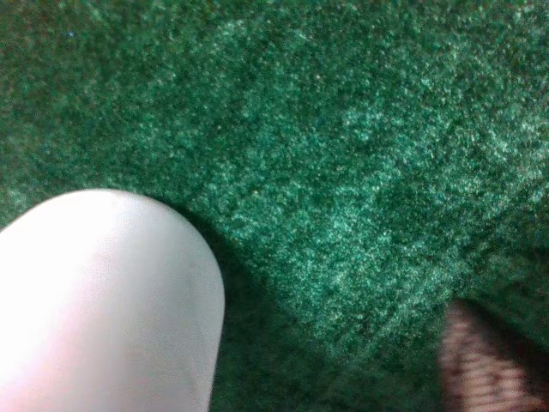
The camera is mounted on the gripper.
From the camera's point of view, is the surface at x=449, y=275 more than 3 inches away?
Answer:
yes
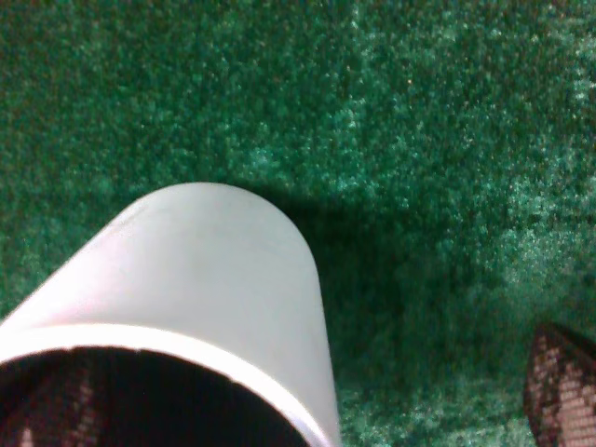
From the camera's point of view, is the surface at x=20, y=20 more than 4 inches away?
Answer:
yes
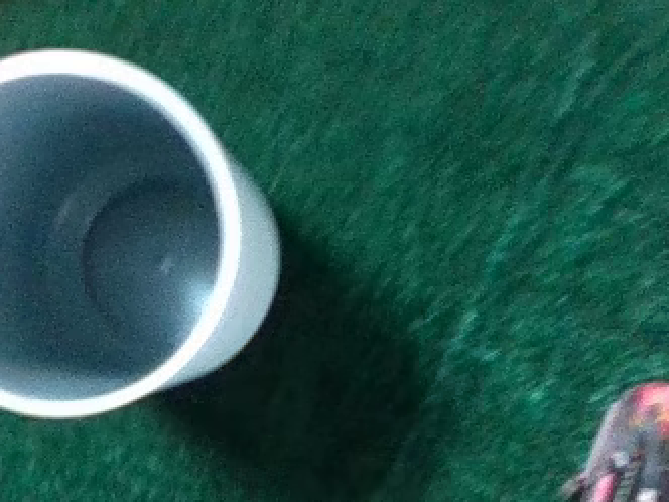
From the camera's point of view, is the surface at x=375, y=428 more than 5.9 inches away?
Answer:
yes
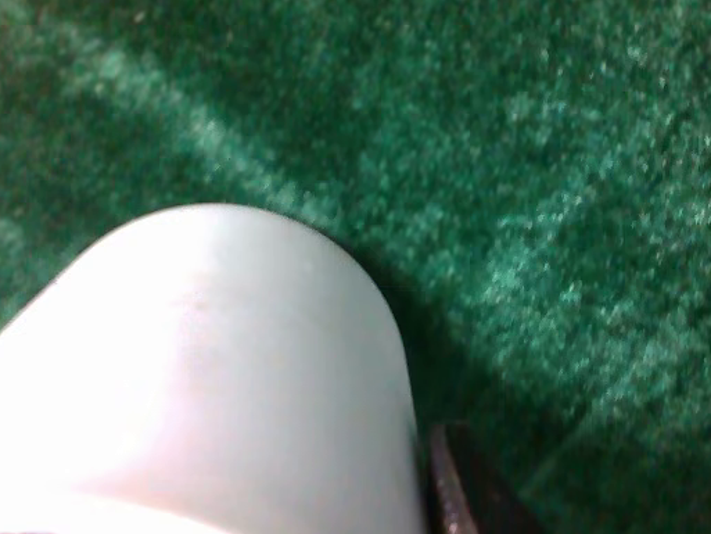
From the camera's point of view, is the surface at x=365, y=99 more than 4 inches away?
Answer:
yes
